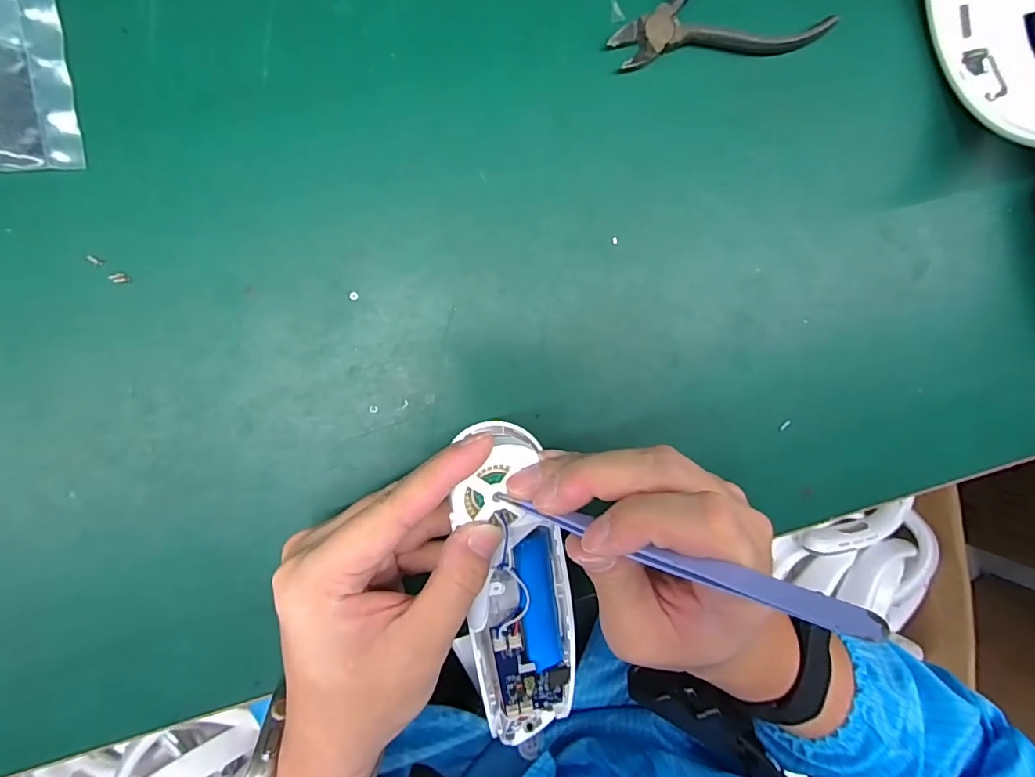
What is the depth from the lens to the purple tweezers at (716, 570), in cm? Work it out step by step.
Edges: (495, 496), (890, 635)
Real size across the view ≈ 14.3 cm
Apparent size = sqrt((890 - 495)^2 + (635 - 496)^2) = 419 px
Focal length ≈ 500 px
Depth = focal length * real size / apparent size = 500 * 14.3 / 419 = 17.1 cm
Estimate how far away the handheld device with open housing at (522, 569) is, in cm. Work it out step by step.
Edges: (483, 421), (534, 738)
Real size across the view ≈ 16.1 cm
Apparent size = sqrt((534 - 483)^2 + (738 - 421)^2) = 321 px
Depth = focal length * real size / apparent size = 500 * 16.1 / 321 = 25.1 cm
